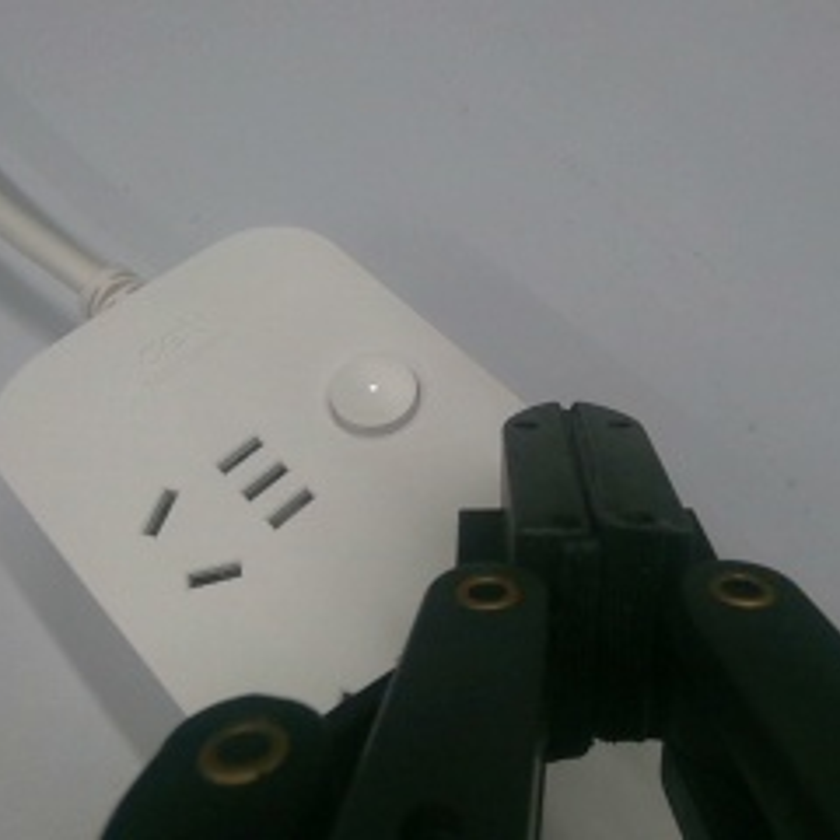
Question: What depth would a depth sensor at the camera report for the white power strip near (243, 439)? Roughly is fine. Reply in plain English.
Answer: Roughly 0.12 meters from the viewpoint.

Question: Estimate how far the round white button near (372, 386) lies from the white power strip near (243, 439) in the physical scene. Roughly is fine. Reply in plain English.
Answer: Best guess: 0.02 meters.

